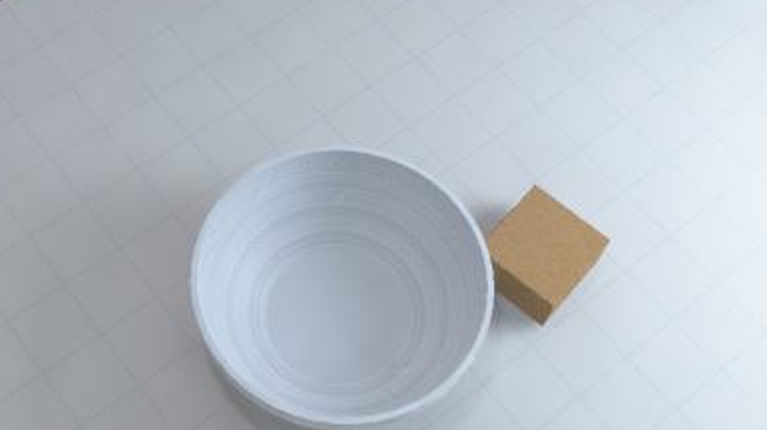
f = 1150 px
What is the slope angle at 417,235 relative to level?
About 45 degrees
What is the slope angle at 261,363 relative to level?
About 34 degrees
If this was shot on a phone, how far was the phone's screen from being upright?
About 62 degrees
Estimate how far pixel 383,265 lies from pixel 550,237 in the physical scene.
About 119 millimetres
